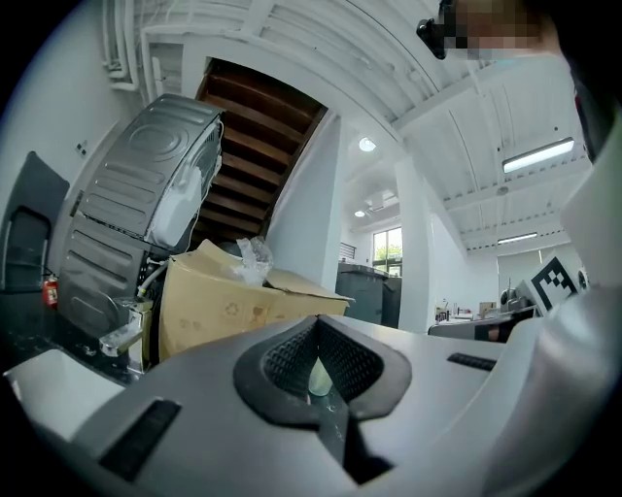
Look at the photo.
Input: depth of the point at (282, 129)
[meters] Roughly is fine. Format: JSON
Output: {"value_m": 1.26}
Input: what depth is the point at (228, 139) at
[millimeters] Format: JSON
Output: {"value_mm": 1187}
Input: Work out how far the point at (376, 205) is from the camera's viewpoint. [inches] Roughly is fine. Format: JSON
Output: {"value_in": 143}
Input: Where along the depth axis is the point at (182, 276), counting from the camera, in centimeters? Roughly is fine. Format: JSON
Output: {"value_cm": 27}
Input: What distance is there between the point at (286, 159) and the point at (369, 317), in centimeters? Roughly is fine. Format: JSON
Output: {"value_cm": 175}
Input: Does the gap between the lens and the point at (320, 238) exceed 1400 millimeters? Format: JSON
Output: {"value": false}
